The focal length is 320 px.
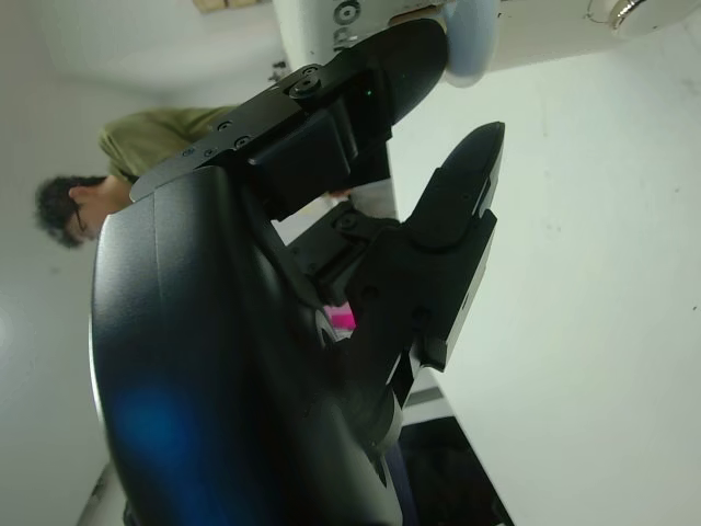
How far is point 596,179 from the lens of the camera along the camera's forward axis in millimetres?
191

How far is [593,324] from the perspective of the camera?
0.228m

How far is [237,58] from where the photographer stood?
3.152 meters

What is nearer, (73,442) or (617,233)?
(617,233)

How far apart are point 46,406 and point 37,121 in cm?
215.4

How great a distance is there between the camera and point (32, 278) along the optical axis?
233.8cm

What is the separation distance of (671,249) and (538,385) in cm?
21.5

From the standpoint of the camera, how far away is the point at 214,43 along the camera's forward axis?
309.0 cm

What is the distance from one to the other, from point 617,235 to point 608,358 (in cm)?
9.3

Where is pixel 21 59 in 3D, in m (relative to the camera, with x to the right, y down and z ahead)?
(-2.435, -1.477, 2.366)

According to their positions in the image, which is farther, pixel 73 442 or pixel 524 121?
pixel 73 442

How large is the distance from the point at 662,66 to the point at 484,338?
34.1 centimetres

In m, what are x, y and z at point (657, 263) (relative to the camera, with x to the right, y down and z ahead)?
(0.166, 0.005, 0.168)

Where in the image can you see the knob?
(471, 48)

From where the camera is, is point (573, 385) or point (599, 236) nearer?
point (599, 236)

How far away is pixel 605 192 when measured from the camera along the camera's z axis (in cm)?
18.8

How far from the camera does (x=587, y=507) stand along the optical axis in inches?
11.47

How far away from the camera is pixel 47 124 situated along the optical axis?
2539 mm
